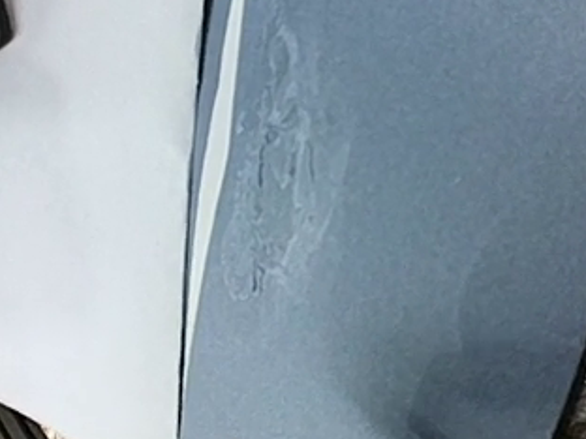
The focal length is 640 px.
Input: How far is point [72, 289] beyond point [562, 36] as seen from the camera?
[A] 21.1 centimeters
[B] 4.5 centimeters
[C] 9.7 centimeters
[D] 46.0 centimeters
Output: C
Input: Find the depth of point [570, 182].
[A] 14.2 centimeters
[B] 8.6 centimeters
Output: B
Input: Work out how far point [226, 284] is from point [72, 289].
[A] 6.2 centimeters
[B] 2.2 centimeters
[C] 3.1 centimeters
[D] 4.4 centimeters
Output: A
Input: Find which of point [476, 248] and point [226, 284] lies farther from the camera.
[A] point [476, 248]
[B] point [226, 284]
Output: B
